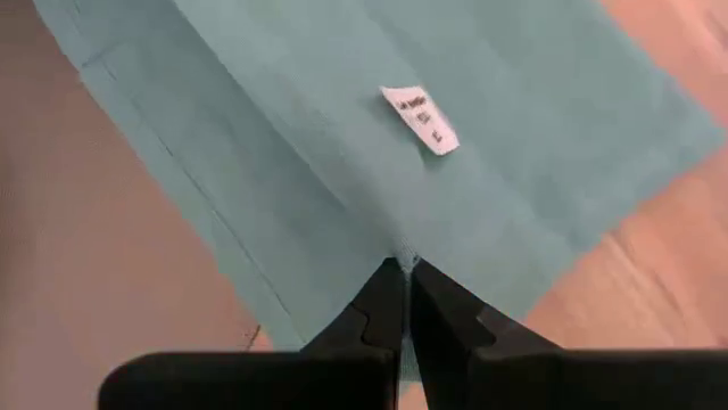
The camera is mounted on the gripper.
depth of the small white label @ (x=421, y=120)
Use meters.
About 0.179 meters from the camera.
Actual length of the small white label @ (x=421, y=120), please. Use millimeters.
I make the small white label @ (x=421, y=120) about 40 millimeters.
